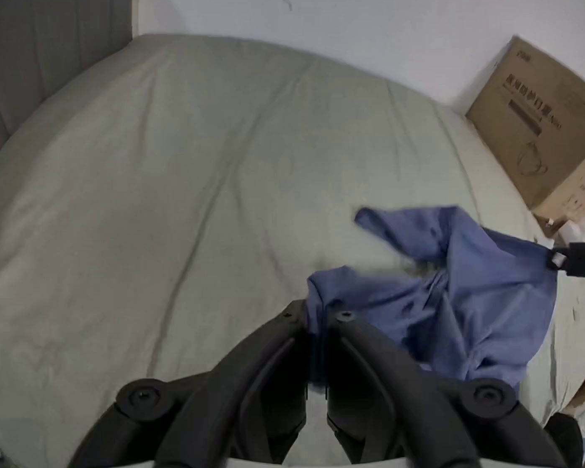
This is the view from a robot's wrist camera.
Of the two, the surface at <387, 7> and the surface at <465, 60>, the one nearest the camera is the surface at <387, 7>.
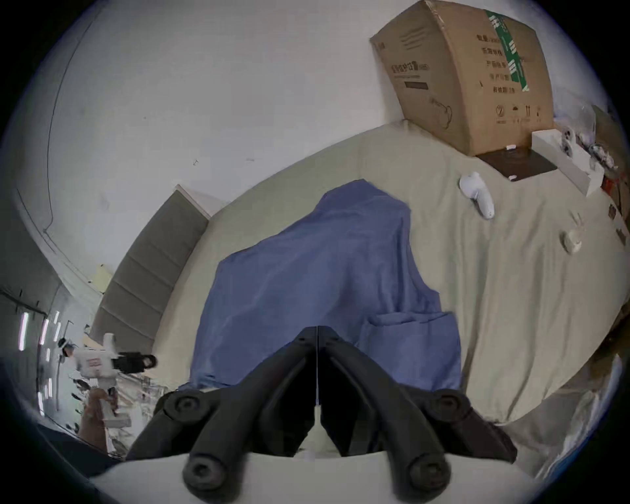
Of the two, the surface at <251, 197> and the surface at <426, 349>, the one nearest the camera is the surface at <426, 349>.
